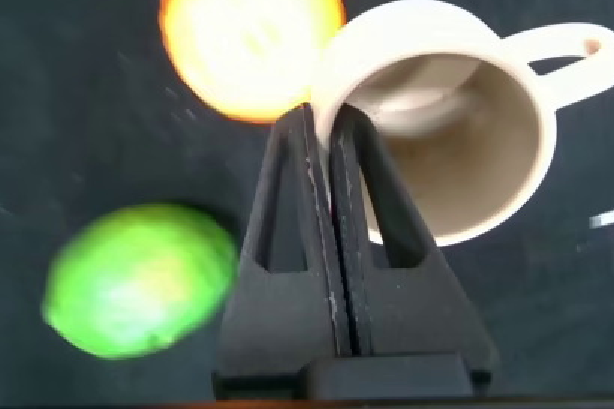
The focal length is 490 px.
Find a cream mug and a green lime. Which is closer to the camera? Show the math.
Cream mug: pixel (453, 116), depth ≈ 13.0 cm
Green lime: pixel (140, 277), depth ≈ 19.2 cm
Depths: 13.0 < 19.2
Closer: cream mug
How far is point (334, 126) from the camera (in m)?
0.101
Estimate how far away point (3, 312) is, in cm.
24.7
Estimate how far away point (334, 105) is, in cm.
9.8
